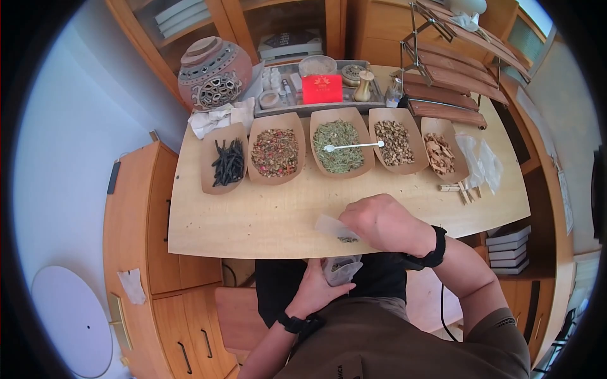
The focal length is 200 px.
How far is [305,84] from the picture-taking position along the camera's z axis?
399 millimetres

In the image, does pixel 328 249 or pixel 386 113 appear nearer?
pixel 328 249

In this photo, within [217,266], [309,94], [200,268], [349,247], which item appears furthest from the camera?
[217,266]

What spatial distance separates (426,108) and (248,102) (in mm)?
450

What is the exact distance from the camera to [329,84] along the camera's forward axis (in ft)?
1.330

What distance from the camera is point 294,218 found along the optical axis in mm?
382

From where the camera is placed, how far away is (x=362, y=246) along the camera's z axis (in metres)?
0.358

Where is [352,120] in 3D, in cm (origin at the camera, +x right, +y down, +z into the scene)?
(9.7, -17.2, 41.7)

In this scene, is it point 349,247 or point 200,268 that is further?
point 200,268

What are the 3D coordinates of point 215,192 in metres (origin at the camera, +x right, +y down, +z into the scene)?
(-0.206, -0.006, 0.386)

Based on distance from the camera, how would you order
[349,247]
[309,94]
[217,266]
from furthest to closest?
[217,266]
[309,94]
[349,247]

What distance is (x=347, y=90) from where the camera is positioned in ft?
1.497

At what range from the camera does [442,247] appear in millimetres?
238

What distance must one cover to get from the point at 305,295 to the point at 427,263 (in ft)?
0.765

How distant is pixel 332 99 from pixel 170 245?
0.532 m

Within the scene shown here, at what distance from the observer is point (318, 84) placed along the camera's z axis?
1.322 feet

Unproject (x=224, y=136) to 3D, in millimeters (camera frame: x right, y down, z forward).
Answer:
(-212, -145, 433)

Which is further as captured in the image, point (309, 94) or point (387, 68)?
point (387, 68)

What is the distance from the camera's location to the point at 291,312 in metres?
0.331

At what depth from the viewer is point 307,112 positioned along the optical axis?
412mm

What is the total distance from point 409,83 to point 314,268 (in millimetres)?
536

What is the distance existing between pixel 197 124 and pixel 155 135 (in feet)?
2.583

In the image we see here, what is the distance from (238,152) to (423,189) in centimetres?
41.9
